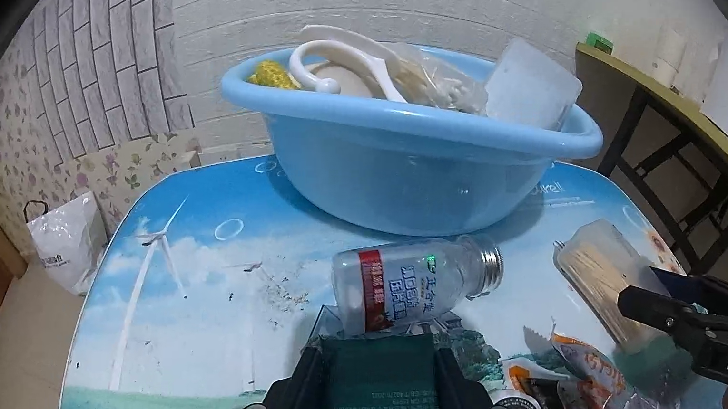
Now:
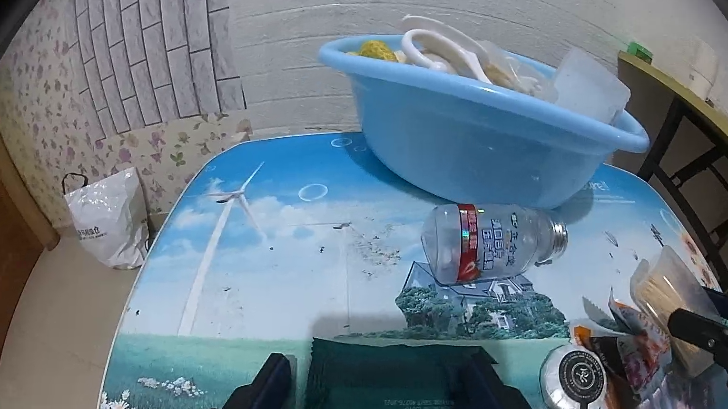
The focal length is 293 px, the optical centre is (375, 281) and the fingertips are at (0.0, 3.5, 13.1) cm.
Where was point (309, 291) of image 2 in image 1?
[217, 345]
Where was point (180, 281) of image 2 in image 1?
[110, 333]
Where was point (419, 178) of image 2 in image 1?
[335, 207]
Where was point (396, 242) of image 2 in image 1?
[305, 283]
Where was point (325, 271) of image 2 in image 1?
[233, 321]
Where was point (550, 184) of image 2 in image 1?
[485, 199]
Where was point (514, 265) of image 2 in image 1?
[433, 310]
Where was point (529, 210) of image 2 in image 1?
[452, 245]
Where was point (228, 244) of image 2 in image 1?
[148, 293]
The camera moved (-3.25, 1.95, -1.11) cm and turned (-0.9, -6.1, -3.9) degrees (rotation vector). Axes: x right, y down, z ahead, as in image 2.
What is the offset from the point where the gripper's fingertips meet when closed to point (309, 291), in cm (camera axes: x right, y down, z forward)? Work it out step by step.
Same point in image 1: (217, 345)
Lens distortion: too large to triangulate
Estimated depth: about 14.7 cm
Right of the camera = (x - centre x) * depth / focal length = (309 - 375) * 14.7 / 293 = -3.3 cm
Down from the camera = (y - centre y) * depth / focal length = (291 - 281) * 14.7 / 293 = 0.5 cm
Offset = (right, down, depth) - fingertips = (-3.3, 0.5, 14.7) - (0.0, 3.5, 13.1) = (-3.3, -3.0, 1.6) cm
Would the fingertips close on that exact spot? no
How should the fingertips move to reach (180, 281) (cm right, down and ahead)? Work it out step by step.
Same point in image 1: (110, 333)
Lens distortion: too large to triangulate
Estimated depth: about 15.0 cm
Right of the camera: about -11.9 cm
Down from the camera: about 0.0 cm
Offset = (right, down, depth) - fingertips = (-11.9, 0.0, 15.0) - (0.0, 3.5, 13.1) = (-11.9, -3.5, 1.9) cm
Would the fingertips close on that exact spot? no
